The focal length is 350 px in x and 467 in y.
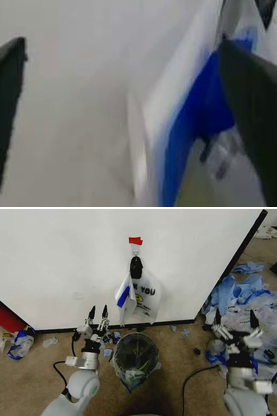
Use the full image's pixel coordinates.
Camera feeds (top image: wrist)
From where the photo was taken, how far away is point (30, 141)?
0.348m

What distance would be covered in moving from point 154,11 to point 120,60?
0.168 ft

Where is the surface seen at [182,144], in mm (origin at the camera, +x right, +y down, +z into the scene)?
(34, 23, 287)

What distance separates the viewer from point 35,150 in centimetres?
35.2

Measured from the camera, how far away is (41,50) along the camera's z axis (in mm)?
332

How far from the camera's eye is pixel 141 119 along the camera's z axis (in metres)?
0.271

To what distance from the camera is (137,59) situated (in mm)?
367

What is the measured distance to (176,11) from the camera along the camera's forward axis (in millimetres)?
369

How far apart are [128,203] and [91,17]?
0.159 m

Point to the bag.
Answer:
[223,103]

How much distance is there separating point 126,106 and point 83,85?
0.050m

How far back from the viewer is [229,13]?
318 mm

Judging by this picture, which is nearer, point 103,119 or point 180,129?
point 180,129

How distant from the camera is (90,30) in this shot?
0.344m

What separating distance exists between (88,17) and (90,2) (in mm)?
11

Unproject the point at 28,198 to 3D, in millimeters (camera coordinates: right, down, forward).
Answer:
(-115, 74, 360)
